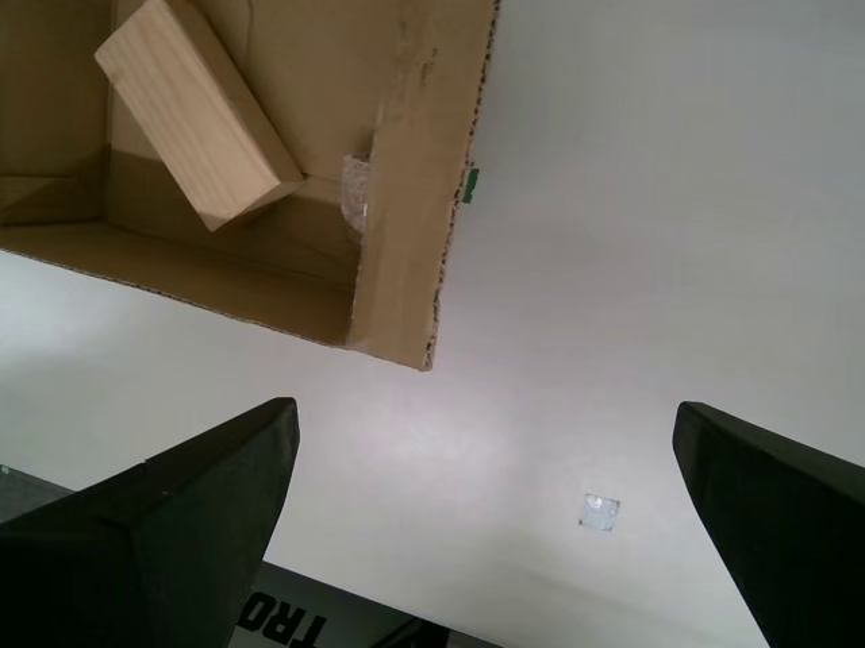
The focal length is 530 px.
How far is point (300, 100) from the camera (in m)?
0.340
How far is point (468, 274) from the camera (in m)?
0.353
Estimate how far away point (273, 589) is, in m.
0.630
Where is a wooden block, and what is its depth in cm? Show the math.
Position in the image: (166, 64)
Edges: (151, 141), (242, 81)
Size in pixels = sqrt((242 - 151)**2 + (141 - 81)**2) = 109 px
Real size ~ 6.8 cm
Distance from the camera = focal length * real size / size in pixels = 530 * 6.8 / 109 = 33.1 cm
